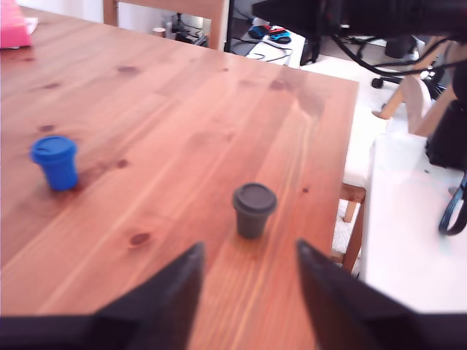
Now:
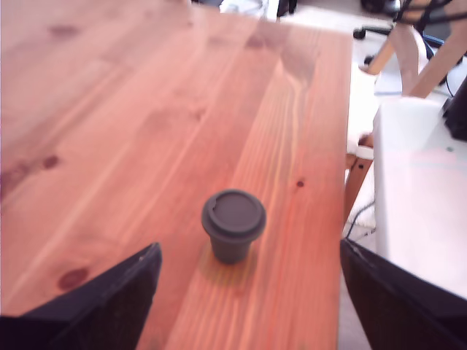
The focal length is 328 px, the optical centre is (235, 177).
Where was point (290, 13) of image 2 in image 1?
[312, 62]
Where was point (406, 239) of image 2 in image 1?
[383, 231]
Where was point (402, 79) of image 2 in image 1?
[408, 122]
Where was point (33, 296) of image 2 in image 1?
[113, 246]
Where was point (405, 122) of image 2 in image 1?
[394, 151]
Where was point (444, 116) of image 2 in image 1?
[426, 147]
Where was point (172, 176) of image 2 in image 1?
[209, 179]
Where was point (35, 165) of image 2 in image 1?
[111, 165]
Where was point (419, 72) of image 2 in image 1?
[423, 116]
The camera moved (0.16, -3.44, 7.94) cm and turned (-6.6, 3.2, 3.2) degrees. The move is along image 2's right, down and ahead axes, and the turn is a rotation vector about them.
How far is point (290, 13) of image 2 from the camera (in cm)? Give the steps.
Match in image 1: (312, 62)
Lens distortion: small
With the camera's turn undone = (312, 62) rotated by (6.6, -3.2, -3.2) degrees = (288, 15)
Parallax in x = 288 - 290 = -2 px, too small to triangulate
Depth: about 235.7 cm
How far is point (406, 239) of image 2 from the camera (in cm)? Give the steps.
Match in image 1: (383, 231)
Lens distortion: small
With the camera's turn undone = (383, 231) rotated by (6.6, -3.2, -3.2) degrees = (362, 184)
Parallax in y = 184 - 239 = -55 px
Pixels from centre = 184 - 177 = 7 px
Depth = (focal length * move down - pixels from centre * move ahead) / parallax = (328 * (-3.44) - 7 * 7.94) / (-55) = (-1128.32 - 55.58) / (-55) = -1183.9 / (-55) = 21.5 cm
